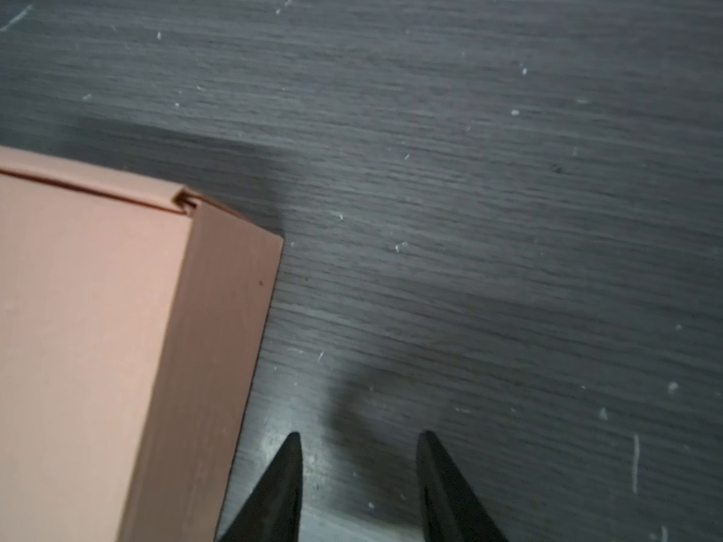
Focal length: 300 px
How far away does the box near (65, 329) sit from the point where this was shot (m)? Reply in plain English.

The range from the camera to the box near (65, 329) is 0.084 m.

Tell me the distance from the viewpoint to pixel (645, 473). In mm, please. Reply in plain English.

Along the camera's viewing axis, pixel (645, 473) is 93 mm out.

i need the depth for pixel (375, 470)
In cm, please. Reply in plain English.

In camera coordinates, pixel (375, 470) has a depth of 10.6 cm.

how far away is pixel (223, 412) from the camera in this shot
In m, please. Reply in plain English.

The depth of pixel (223, 412) is 0.104 m.

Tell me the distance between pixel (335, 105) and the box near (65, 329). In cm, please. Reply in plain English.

The real-world distance between pixel (335, 105) and the box near (65, 329) is approximately 10.9 cm.

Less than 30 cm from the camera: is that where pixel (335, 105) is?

Yes

